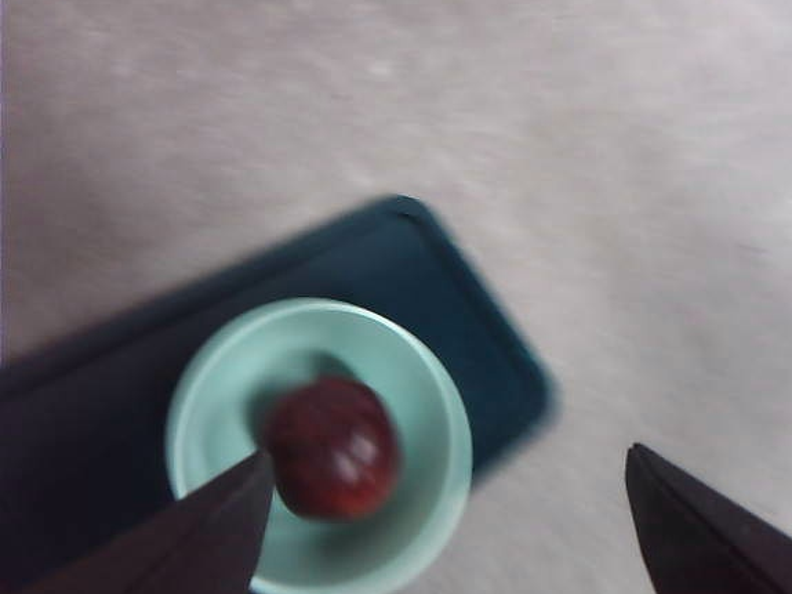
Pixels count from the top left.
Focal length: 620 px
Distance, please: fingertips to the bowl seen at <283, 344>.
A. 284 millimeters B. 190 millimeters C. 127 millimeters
B
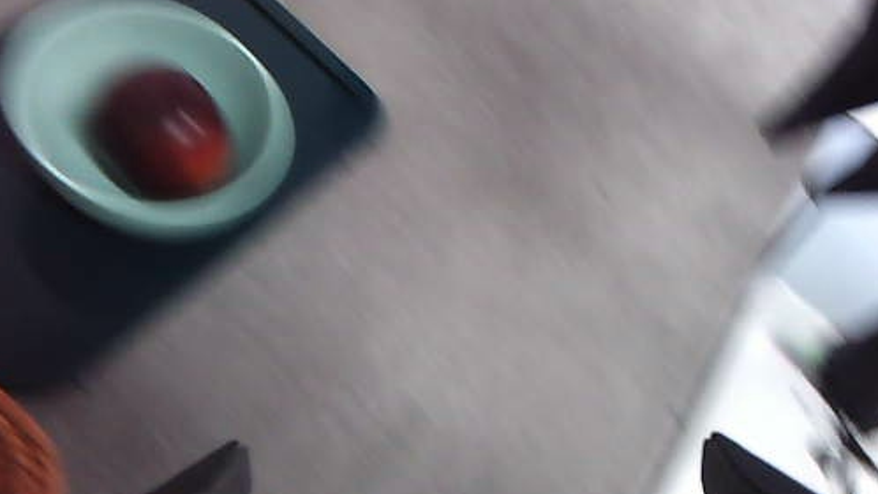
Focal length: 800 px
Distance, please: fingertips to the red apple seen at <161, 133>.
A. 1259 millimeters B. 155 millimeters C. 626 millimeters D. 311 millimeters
D
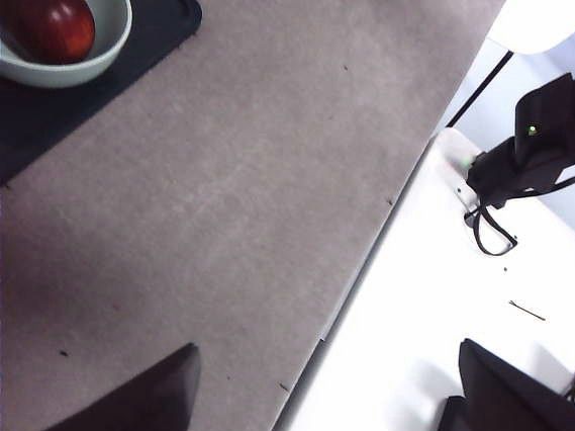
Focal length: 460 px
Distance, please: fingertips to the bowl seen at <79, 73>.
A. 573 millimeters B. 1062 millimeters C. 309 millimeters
C
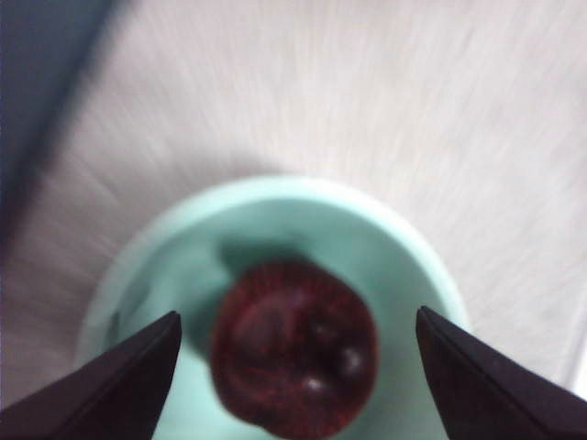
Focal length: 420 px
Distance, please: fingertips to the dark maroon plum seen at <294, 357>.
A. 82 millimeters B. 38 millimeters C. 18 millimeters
C
